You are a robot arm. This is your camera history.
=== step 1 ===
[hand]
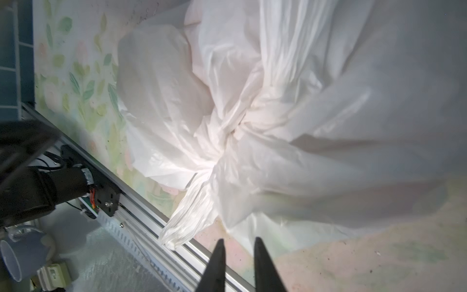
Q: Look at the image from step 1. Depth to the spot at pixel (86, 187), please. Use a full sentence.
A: The camera is separated from the spot at pixel (86, 187) by 35.0 centimetres.
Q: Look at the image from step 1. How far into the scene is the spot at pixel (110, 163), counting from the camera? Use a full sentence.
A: The depth at the spot at pixel (110, 163) is 34.3 centimetres.
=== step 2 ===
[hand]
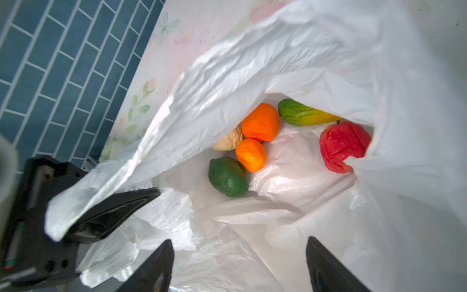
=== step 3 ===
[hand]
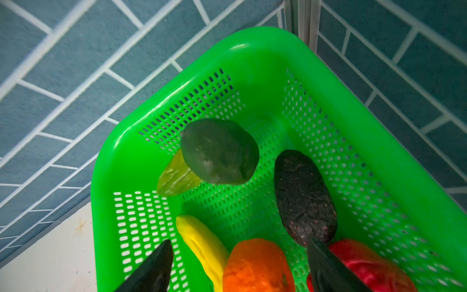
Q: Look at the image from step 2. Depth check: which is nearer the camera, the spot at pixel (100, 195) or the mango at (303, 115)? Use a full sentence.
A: Of the spot at pixel (100, 195) and the mango at (303, 115), the camera is closer to the spot at pixel (100, 195).
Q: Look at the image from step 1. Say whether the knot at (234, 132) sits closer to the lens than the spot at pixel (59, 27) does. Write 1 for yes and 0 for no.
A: 1
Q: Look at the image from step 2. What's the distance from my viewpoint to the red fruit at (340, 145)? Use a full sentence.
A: The estimated depth of the red fruit at (340, 145) from the camera is 22.9 centimetres.
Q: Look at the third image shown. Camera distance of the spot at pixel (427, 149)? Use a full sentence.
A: By my estimate, the spot at pixel (427, 149) is 17.6 centimetres from the camera.
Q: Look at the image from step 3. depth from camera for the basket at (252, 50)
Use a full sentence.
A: The camera sees the basket at (252, 50) at a depth of 16.7 centimetres.
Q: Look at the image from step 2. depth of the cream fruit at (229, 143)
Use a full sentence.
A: The cream fruit at (229, 143) appears at a camera distance of 31.7 centimetres.
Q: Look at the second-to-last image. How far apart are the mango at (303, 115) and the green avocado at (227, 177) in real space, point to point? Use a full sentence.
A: Measured in 3D, the distance from the mango at (303, 115) to the green avocado at (227, 177) is 16.6 centimetres.
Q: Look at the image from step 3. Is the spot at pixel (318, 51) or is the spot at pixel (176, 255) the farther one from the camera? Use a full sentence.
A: For the spot at pixel (318, 51) versus the spot at pixel (176, 255), the deeper object is the spot at pixel (318, 51).
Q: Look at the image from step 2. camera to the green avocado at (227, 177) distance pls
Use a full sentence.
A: The image puts the green avocado at (227, 177) at a depth of 29.5 centimetres.
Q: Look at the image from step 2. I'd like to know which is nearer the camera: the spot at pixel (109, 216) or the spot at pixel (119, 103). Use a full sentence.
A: The nearer to the camera, of the spot at pixel (109, 216) and the spot at pixel (119, 103), is the spot at pixel (109, 216).
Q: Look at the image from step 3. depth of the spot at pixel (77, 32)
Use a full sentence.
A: The camera is separated from the spot at pixel (77, 32) by 15.2 centimetres.
